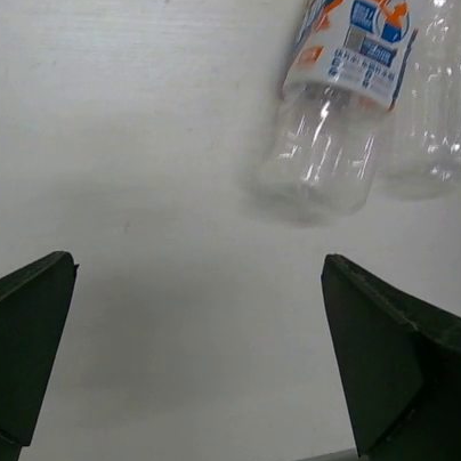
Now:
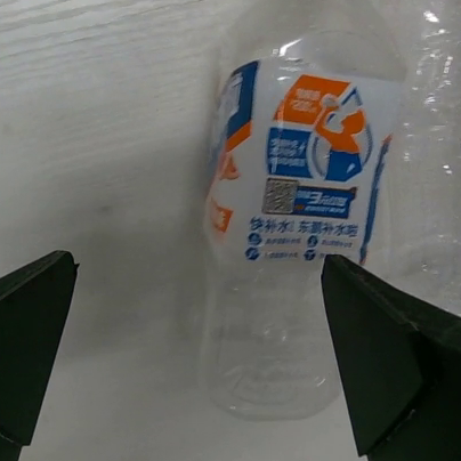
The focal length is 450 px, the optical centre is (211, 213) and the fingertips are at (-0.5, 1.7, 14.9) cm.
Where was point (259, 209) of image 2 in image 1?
[341, 44]
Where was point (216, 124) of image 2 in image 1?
[308, 15]
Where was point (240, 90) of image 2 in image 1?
out of view
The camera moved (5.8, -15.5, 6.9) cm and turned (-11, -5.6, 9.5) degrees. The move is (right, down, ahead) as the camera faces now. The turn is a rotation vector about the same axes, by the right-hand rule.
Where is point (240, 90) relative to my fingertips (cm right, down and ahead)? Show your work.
Same point in image 1: out of view, so can't triangulate
Depth: about 17.4 cm
Right of the camera = (x - centre x) * depth / focal length = (240 - 211) * 17.4 / 450 = 1.1 cm
Down from the camera = (y - centre y) * depth / focal length = (90 - 213) * 17.4 / 450 = -4.8 cm
From the fingertips = (right, down, depth) - fingertips = (1.1, -4.8, 17.4) - (-0.5, 1.7, 14.9) = (1.6, -6.5, 2.5) cm
Between the fingers? no
